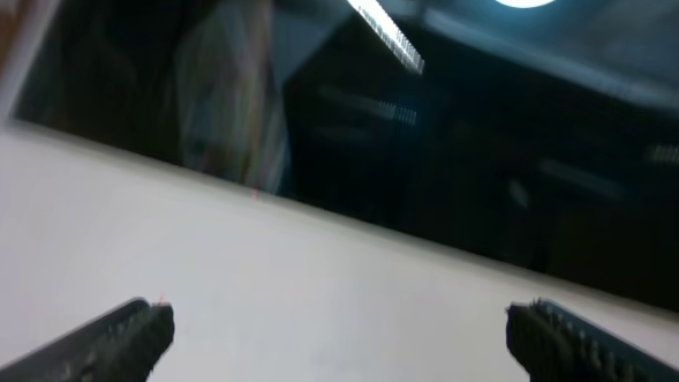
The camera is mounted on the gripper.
Estimate the distance from the camera to the point at x=662, y=135. Round it.
About 5 ft.
What's the depth of the point at x=261, y=77 in this frame? Round it.
About 4 ft.
From the camera, how far is the point at x=431, y=91? Round it.
About 5 ft.
need distance the point at x=662, y=135 to the point at x=431, y=91
Round it.
About 3 ft.
Distance of the point at x=557, y=54 from the lens? Round it.
About 5 ft.
So how far away from us is the point at x=493, y=52 in this picture? Round it.
About 5 ft.
How far back from the lens is the point at x=658, y=36? Round it.
About 5 ft.
